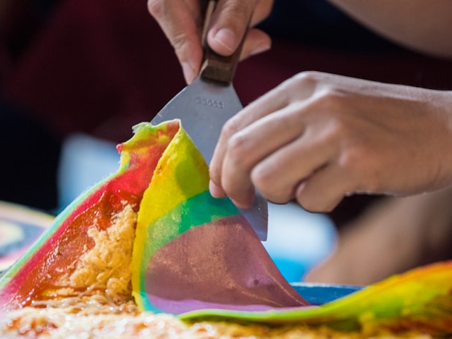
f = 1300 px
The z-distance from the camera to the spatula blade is 68.2 cm.
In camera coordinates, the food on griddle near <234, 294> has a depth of 64.8 cm.
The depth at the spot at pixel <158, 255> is 65.9 cm.
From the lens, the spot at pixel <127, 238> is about 66.6 cm away.
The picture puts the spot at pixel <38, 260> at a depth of 65.1 cm.
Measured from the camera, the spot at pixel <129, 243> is 66.5 cm away.
